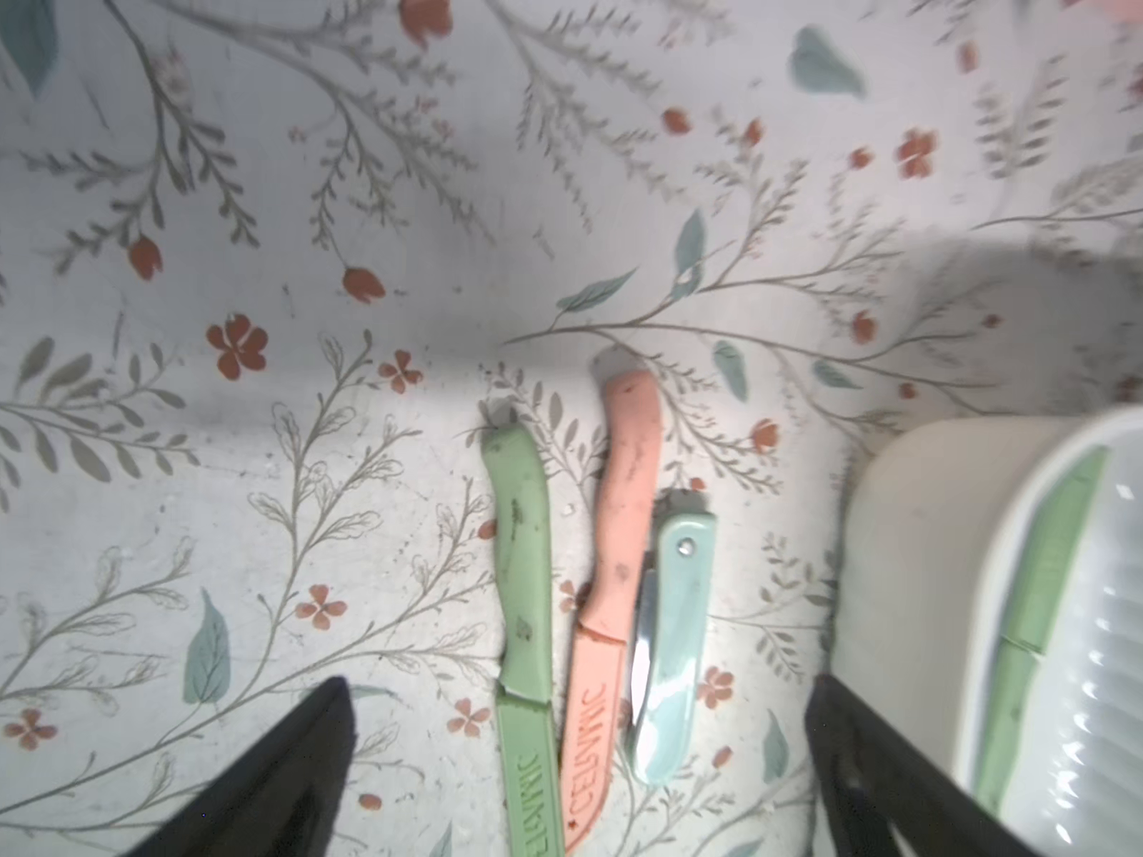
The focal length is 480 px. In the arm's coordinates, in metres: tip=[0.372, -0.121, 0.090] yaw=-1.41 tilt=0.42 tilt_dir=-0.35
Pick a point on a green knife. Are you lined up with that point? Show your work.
Green knife: pixel (522, 594)
Going straight down, the gripper lands at: (537, 576)
Offset right in the picture ~ -0.005 m
Offset up in the picture ~ -0.005 m
Picture right, in the arm's axes = (cos(yaw), sin(yaw)) = (cos(-1.41), sin(-1.41)) = (0.160, -0.987)
Picture up, in the arm's axes = (-sin(yaw), cos(yaw)) = (0.987, 0.160)
Move = offset right * picture right + offset up * picture up = -0.005 * (0.160, -0.987) + (-0.005) * (0.987, 0.160) = (-0.006, 0.004) m
Goal = tip + move = (0.372, -0.121) + (-0.006, 0.004) = (0.366, -0.117) m
Distance to move = sqrt((-0.006)**2 + 0.004**2) = 0.007 m
Lined up (within 0.02 m)? 0.007 < 0.02, so yes
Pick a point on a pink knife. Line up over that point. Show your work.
Pink knife: pixel (616, 579)
Going straight down, the gripper lands at: (537, 576)
Offset right in the picture ~ 0.027 m
Offset up in the picture ~ -0.004 m
Picture right, in the arm's axes = (cos(yaw), sin(yaw)) = (cos(-1.41), sin(-1.41)) = (0.160, -0.987)
Picture up, in the arm's axes = (-sin(yaw), cos(yaw)) = (0.987, 0.160)
Move = offset right * picture right + offset up * picture up = 0.027 * (0.160, -0.987) + (-0.004) * (0.987, 0.160) = (0.000, -0.027) m
Goal = tip + move = (0.372, -0.121) + (0.000, -0.027) = (0.372, -0.148) m
Distance to move = sqrt(0.000**2 + (-0.027)**2) = 0.027 m
Lined up before the move (within 0.02 m)? 0.027 >= 0.02, so no
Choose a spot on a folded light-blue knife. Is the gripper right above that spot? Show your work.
Folded light-blue knife: pixel (672, 645)
Going straight down, the gripper lands at: (537, 576)
Offset right in the picture ~ 0.047 m
Offset up in the picture ~ -0.029 m
Picture right, in the arm's axes = (cos(yaw), sin(yaw)) = (cos(-1.41), sin(-1.41)) = (0.160, -0.987)
Picture up, in the arm's axes = (-sin(yaw), cos(yaw)) = (0.987, 0.160)
Move = offset right * picture right + offset up * picture up = 0.047 * (0.160, -0.987) + (-0.029) * (0.987, 0.160) = (-0.021, -0.051) m
Goal = tip + move = (0.372, -0.121) + (-0.021, -0.051) = (0.351, -0.172) m
Distance to move = sqrt((-0.021)**2 + (-0.051)**2) = 0.055 m
Lined up (within 0.02 m)? 0.055 >= 0.02, so no
